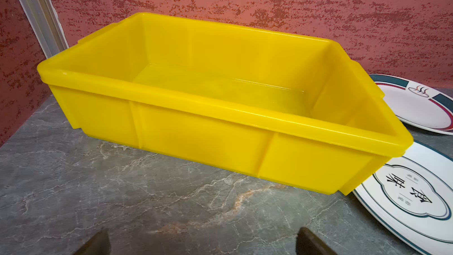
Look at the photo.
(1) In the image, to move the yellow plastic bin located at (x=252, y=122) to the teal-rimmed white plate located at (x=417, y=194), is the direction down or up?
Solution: Down
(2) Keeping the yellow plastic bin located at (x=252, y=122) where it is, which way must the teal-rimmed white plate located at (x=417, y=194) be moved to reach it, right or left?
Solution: Left
